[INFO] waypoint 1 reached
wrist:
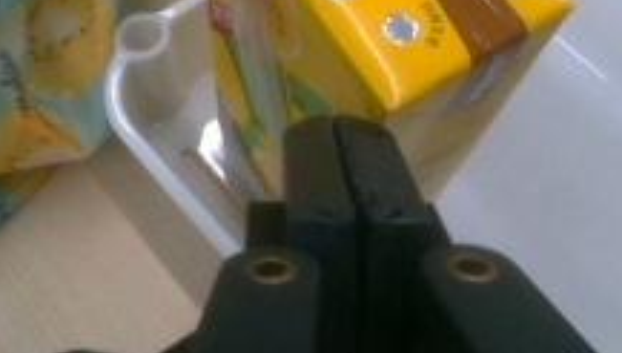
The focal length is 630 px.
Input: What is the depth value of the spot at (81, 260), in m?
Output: 0.20 m
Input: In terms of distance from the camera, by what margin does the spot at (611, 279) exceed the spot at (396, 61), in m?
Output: 0.12 m
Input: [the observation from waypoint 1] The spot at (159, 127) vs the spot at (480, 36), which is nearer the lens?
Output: the spot at (480, 36)
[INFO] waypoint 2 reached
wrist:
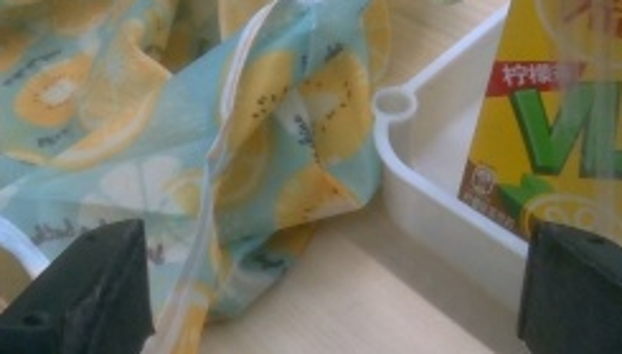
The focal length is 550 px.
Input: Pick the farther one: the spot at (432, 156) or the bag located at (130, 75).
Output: the spot at (432, 156)
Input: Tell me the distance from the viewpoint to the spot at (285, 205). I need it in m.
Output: 0.18 m
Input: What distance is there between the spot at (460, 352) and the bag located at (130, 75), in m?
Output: 0.14 m
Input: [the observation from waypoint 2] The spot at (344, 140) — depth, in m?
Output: 0.20 m
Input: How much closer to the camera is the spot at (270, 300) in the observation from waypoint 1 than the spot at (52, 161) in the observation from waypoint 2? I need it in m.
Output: 0.10 m
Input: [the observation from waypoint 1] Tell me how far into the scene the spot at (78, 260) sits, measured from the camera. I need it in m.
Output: 0.20 m
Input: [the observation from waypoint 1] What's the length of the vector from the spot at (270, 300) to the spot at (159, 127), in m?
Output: 0.16 m
